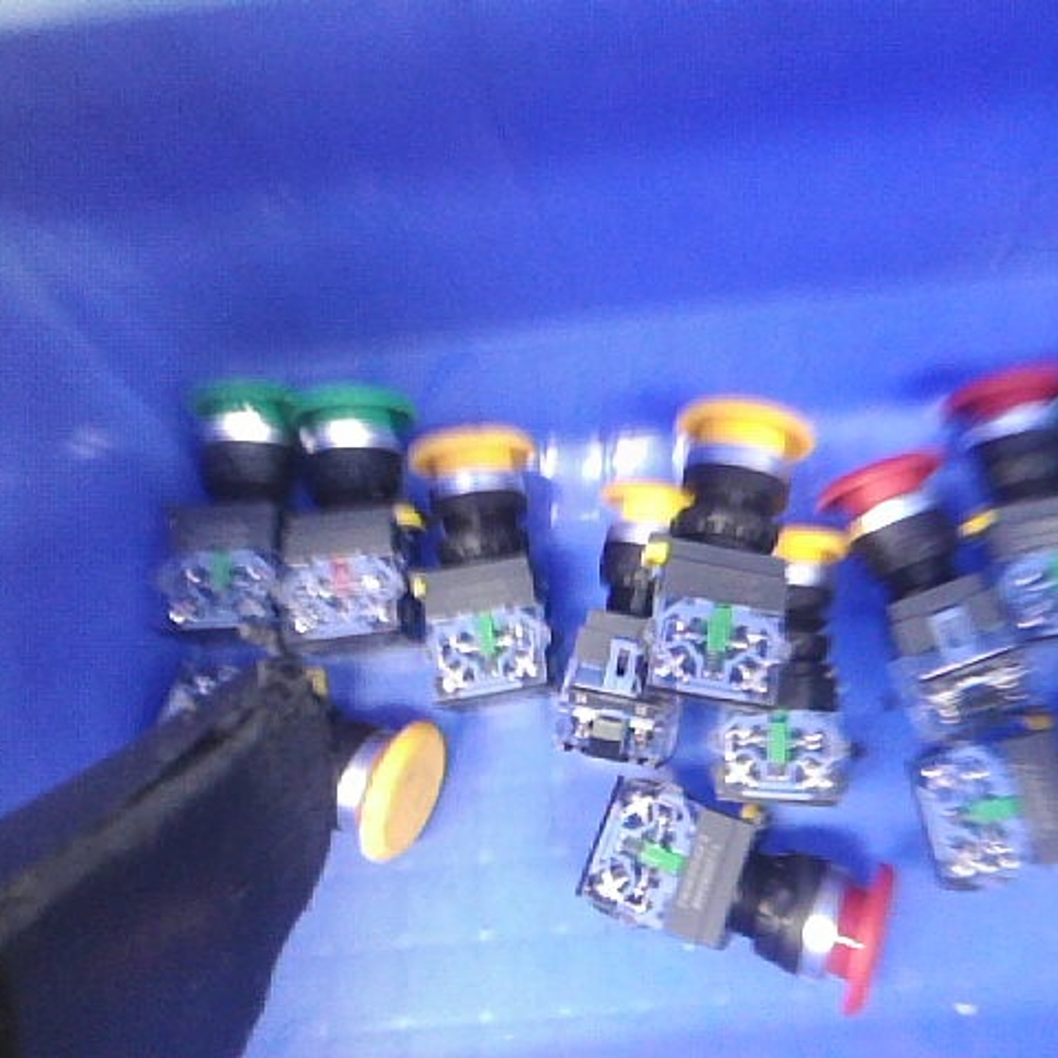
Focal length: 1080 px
Question: Tell me how long the yellow round domed push-button cap located at (408, 772) is, end to end. Use centimeters.
Answer: 3.8 cm

